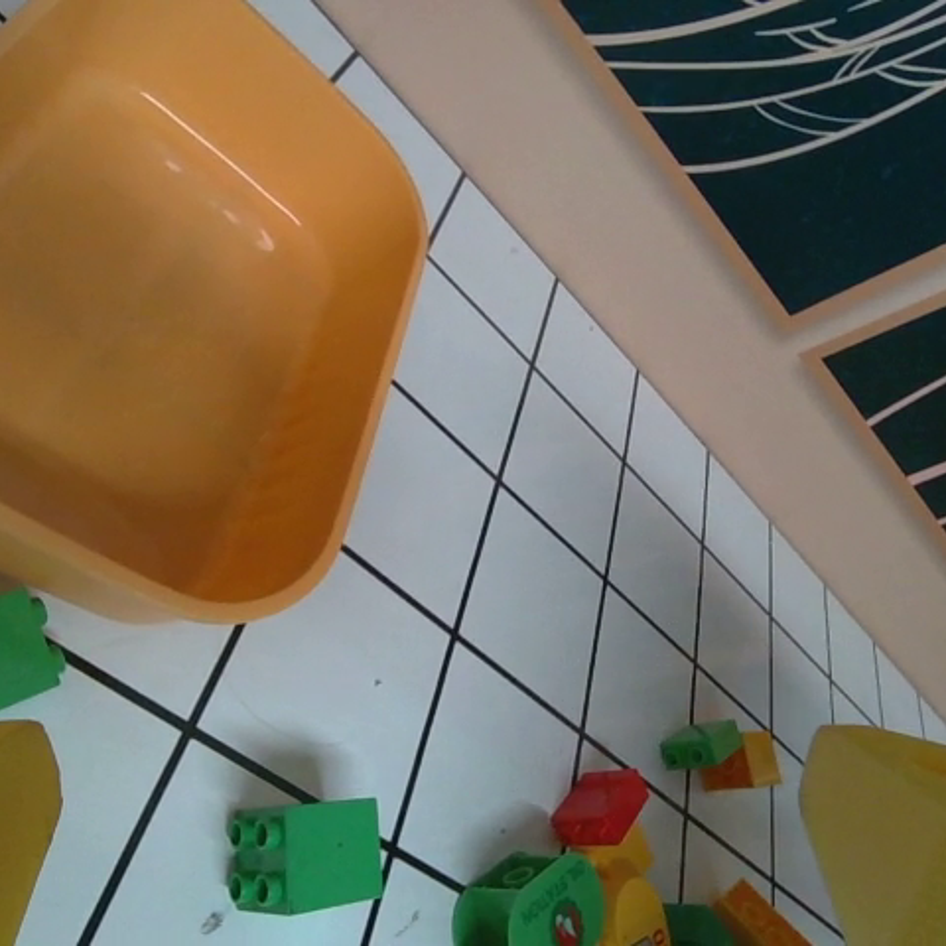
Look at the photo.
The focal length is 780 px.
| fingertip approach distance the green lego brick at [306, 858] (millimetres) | 99 |
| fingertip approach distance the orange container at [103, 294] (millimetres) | 228 |
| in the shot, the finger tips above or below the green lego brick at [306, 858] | above |
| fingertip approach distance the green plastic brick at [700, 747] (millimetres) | 261 |
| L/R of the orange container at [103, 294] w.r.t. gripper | left |
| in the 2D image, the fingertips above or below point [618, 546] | below |
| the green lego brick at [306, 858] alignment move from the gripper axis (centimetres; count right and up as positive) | -3.8, -14.6 |
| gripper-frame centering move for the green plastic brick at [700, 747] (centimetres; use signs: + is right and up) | 15.9, -26.4 |
